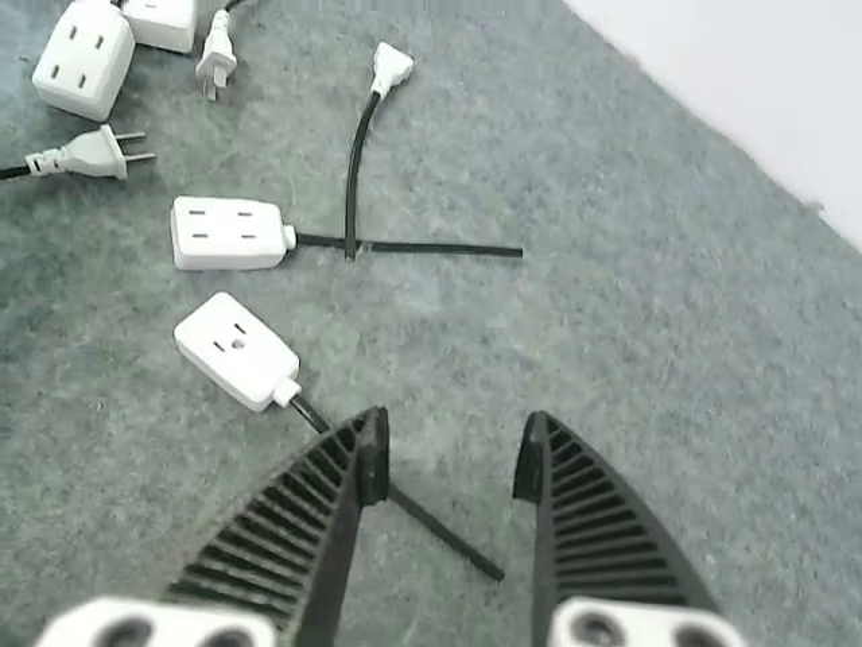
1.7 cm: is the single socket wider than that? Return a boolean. True
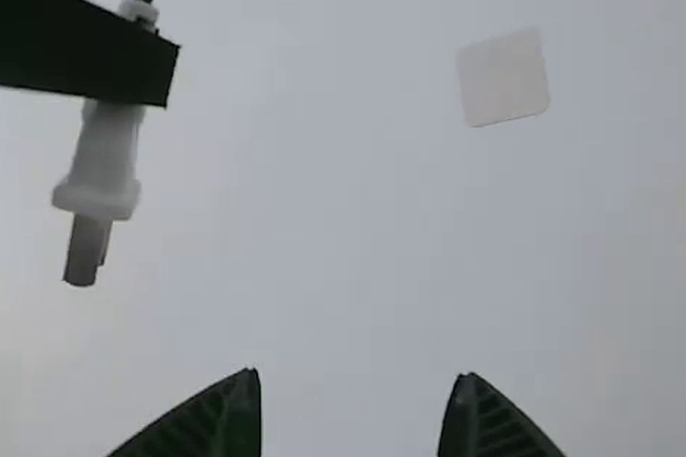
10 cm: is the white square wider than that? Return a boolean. False
